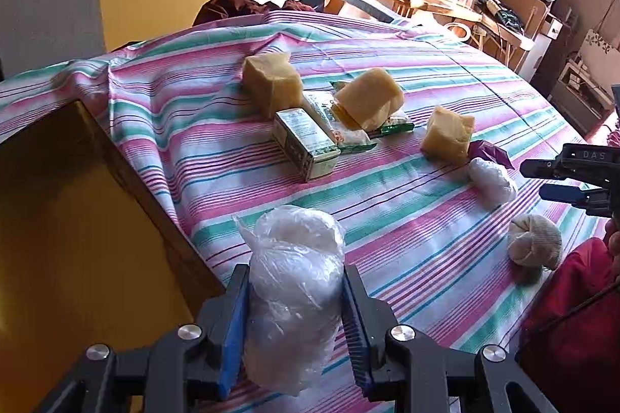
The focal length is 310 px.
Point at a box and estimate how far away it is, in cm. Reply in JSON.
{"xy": [314, 153], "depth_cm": 26.6}
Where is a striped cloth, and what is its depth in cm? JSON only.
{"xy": [426, 247], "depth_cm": 25.6}
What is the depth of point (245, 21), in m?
0.478
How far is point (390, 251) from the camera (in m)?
0.248
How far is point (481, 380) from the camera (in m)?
0.057
